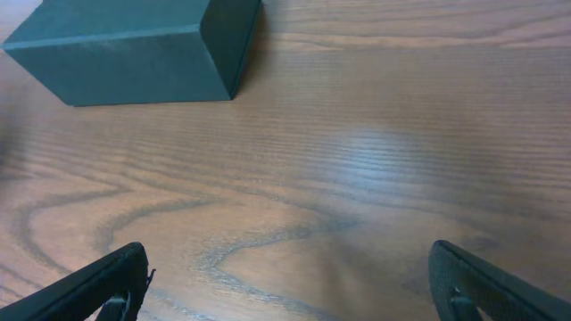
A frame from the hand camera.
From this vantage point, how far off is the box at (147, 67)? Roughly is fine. Estimated at 25 cm.
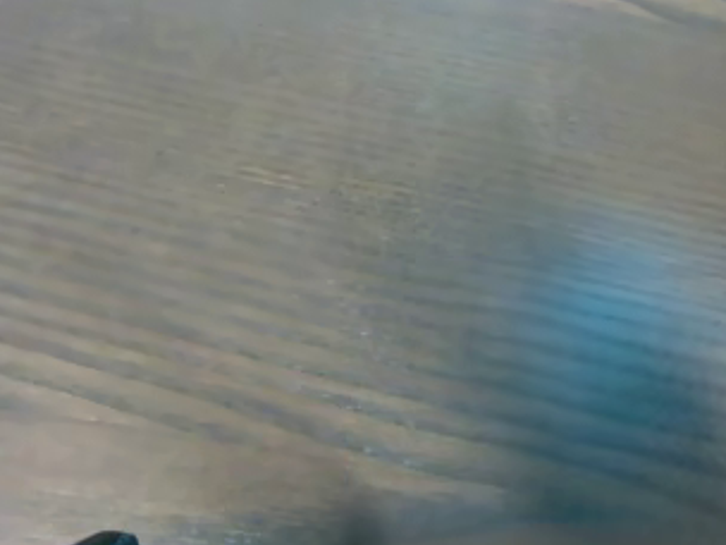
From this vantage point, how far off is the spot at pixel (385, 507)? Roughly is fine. Estimated at 18 cm.
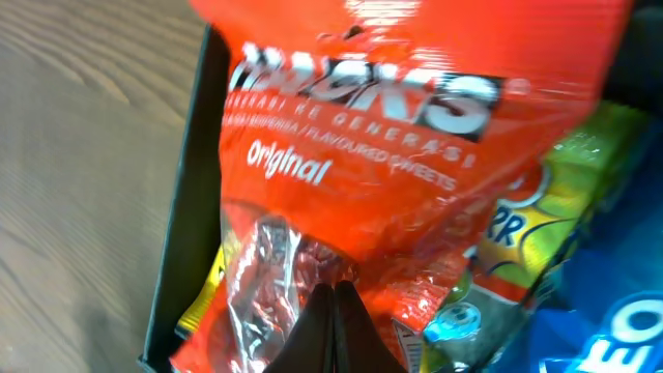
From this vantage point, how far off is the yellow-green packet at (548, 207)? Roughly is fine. Estimated at 14 cm.
